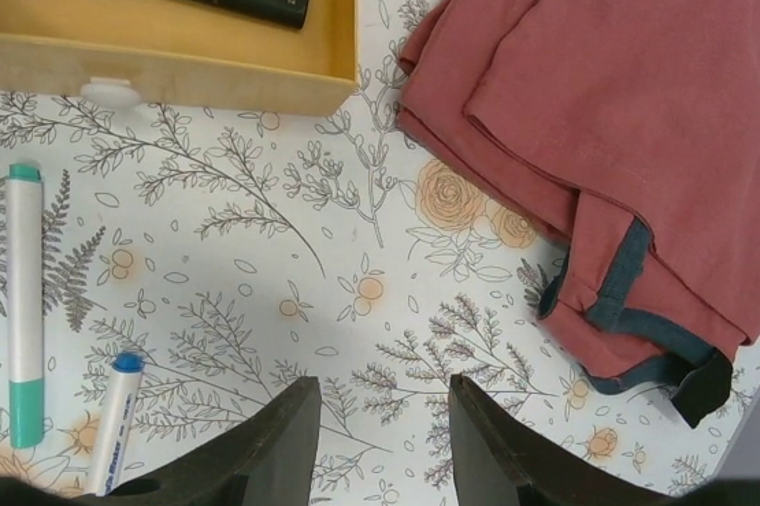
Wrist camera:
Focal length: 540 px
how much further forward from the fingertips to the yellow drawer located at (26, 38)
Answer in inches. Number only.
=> 3.7
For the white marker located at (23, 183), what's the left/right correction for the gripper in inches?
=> left by 6.0
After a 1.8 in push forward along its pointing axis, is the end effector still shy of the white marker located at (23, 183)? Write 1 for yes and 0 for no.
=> 1
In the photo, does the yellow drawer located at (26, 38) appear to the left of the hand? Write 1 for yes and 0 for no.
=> 1
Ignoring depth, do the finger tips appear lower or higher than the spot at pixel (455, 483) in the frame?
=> higher
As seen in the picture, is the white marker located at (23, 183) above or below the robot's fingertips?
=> above
